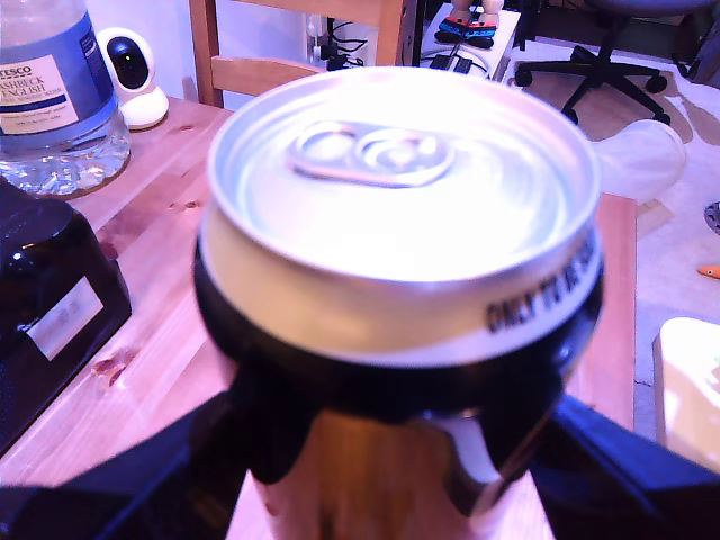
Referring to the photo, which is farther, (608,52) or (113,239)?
(608,52)

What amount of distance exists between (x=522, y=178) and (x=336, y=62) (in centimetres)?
133.1

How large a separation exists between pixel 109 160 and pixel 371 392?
2.091 feet

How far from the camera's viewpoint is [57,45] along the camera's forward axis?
0.48 metres

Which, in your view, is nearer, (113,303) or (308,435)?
(308,435)

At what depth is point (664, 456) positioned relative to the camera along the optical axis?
0.283 ft

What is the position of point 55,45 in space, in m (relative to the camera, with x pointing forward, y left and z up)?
(0.483, 0.296, 0.219)

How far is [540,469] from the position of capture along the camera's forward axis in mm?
112

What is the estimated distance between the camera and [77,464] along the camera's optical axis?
0.38m

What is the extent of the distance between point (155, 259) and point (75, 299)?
0.12 meters

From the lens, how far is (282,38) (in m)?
1.08

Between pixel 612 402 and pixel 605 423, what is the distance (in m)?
0.38

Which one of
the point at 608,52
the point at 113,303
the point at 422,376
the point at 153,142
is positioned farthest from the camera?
the point at 608,52

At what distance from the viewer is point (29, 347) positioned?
37.6cm

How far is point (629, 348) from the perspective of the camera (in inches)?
18.51

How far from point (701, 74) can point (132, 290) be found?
2.93m

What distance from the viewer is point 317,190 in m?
0.06

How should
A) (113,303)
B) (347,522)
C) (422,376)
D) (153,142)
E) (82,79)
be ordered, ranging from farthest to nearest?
(153,142)
(82,79)
(113,303)
(347,522)
(422,376)

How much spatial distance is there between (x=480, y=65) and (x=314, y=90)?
1.70 metres

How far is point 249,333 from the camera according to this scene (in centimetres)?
6.1

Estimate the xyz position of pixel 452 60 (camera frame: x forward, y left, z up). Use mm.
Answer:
(1621, -270, 685)

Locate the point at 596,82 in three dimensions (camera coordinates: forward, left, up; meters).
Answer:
(2.296, -1.028, 0.868)

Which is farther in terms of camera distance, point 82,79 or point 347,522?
point 82,79
